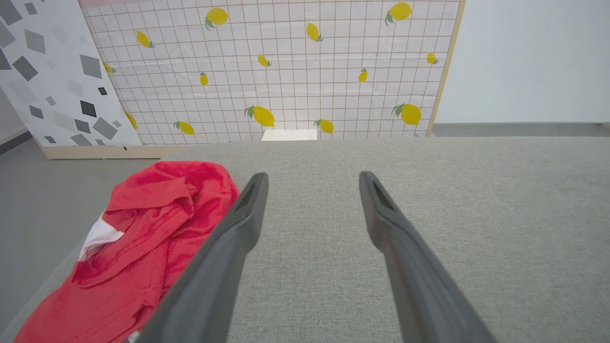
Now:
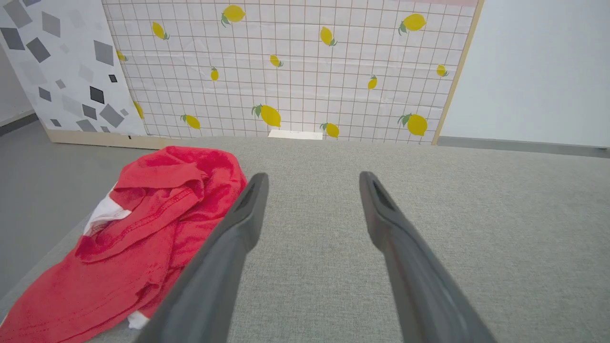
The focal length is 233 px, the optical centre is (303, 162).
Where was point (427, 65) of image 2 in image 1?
[416, 54]
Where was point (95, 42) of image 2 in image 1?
[81, 56]
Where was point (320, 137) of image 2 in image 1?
[314, 134]
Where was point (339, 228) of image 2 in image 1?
[331, 232]
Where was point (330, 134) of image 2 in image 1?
[325, 130]
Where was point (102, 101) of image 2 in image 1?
[94, 114]
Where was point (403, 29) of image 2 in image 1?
[390, 19]
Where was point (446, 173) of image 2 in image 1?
[438, 166]
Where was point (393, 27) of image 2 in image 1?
[379, 18]
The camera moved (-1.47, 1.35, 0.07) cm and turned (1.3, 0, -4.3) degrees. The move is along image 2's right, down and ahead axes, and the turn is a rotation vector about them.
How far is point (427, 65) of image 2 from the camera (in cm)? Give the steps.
Same point in image 1: (416, 54)
Lens distortion: small
Without the rotation = (416, 54) rotated by (-1.3, 0, 4.3) degrees = (422, 69)
Disparity in x = 422 - 427 = -5 px, too small to triangulate
Depth by eye ~ 80.7 cm
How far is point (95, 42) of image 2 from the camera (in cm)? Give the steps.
Same point in image 1: (81, 56)
Lens distortion: too large to triangulate
Depth by eye ~ 84.1 cm
